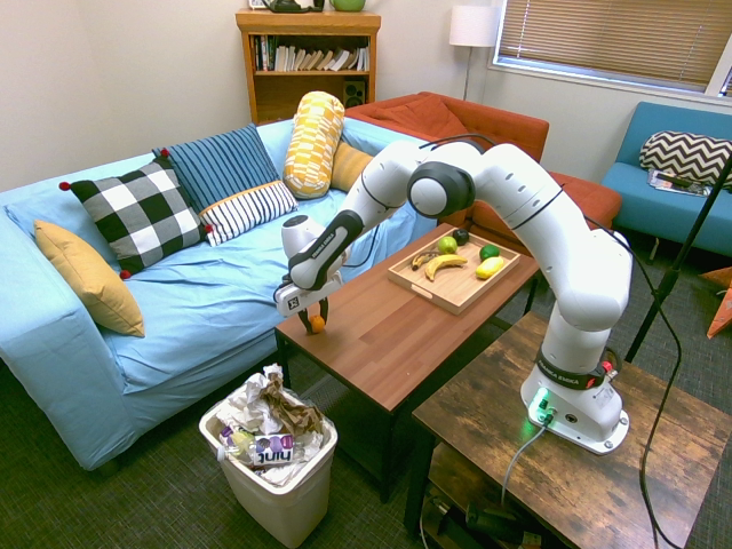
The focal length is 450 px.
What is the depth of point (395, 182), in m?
0.89
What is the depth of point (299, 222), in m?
1.11
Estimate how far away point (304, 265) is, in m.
1.03
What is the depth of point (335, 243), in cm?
98.1
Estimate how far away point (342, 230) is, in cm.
96.2
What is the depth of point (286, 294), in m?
1.19
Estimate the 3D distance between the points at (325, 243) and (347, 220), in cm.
7.8
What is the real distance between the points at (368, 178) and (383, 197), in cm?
4.9
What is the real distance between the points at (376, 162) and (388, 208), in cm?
9.7
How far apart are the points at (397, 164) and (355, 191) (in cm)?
12.2
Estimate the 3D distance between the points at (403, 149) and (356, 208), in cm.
15.6
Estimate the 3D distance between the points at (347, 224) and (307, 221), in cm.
20.2
